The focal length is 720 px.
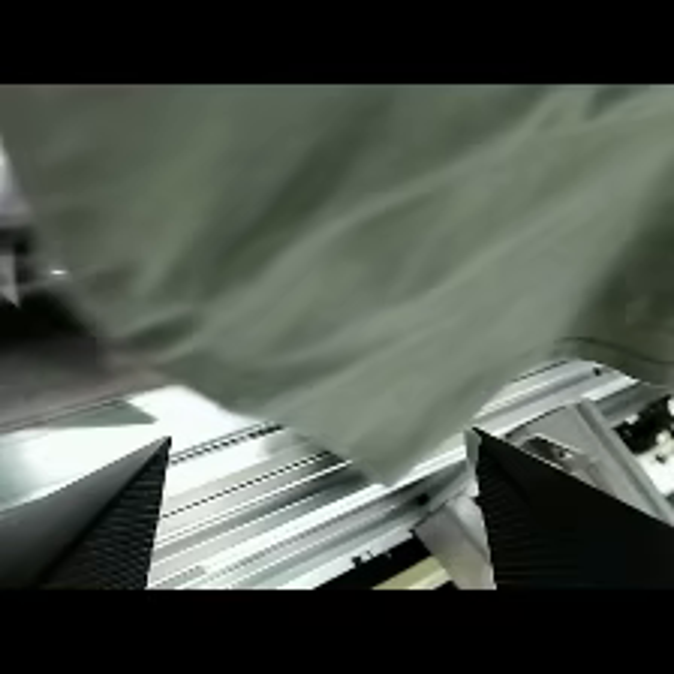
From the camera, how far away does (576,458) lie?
31.4cm

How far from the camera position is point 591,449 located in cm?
31.3

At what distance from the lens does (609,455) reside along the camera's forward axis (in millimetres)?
312

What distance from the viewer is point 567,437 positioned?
317 millimetres
